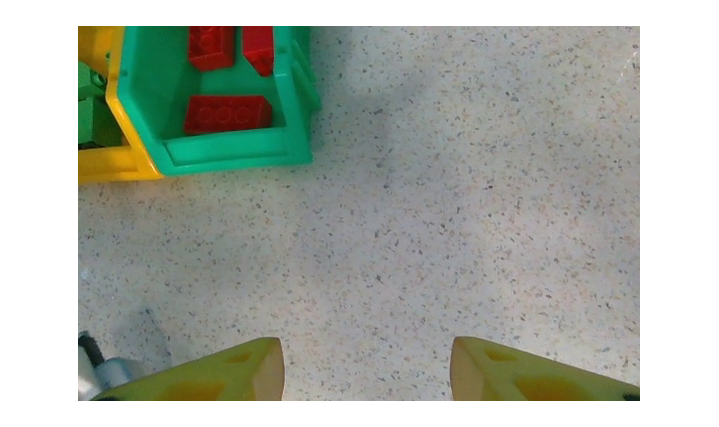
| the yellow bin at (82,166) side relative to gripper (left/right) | left |
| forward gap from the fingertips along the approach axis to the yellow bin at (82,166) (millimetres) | 217 |
